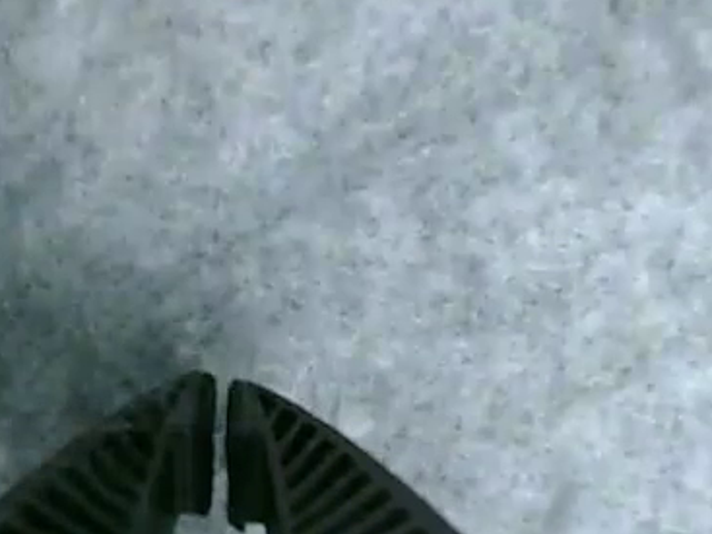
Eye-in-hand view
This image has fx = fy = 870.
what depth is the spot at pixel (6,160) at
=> 13.8 centimetres
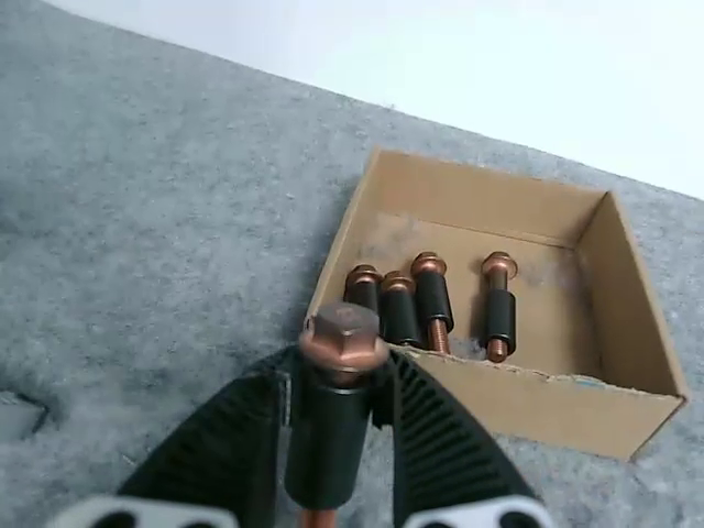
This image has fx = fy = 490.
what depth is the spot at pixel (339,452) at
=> 12.0 centimetres
